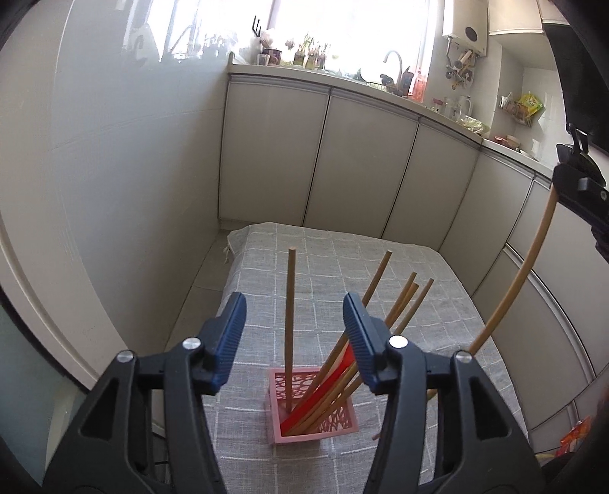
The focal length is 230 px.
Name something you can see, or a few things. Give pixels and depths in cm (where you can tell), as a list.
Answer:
- red utensil [312, 401]: 19.0 cm
- pink lattice holder [339, 420]: 17.4 cm
- tap [399, 64]: 96.9 cm
- grey checked cloth [438, 274]: 54.8 cm
- orange packet [574, 434]

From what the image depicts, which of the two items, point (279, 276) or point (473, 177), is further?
point (473, 177)

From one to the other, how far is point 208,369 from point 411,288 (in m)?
0.151

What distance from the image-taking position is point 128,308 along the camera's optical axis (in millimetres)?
368

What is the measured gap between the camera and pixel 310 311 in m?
0.391

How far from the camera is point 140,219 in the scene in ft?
1.288

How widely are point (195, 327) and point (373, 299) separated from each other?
52.3 centimetres

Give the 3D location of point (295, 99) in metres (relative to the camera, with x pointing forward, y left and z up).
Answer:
(0.741, -0.005, 0.516)

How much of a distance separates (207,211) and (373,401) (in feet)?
2.571

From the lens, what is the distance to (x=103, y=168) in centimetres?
25.1

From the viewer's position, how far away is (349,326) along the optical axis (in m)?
0.098

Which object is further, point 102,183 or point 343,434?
point 102,183

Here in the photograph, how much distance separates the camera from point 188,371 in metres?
0.060

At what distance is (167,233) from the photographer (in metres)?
0.529

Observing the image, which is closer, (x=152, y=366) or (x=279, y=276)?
(x=152, y=366)

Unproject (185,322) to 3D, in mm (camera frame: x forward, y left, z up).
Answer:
(641, 337, -252)

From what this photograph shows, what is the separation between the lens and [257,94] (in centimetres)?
72.0

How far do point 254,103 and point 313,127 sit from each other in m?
0.237
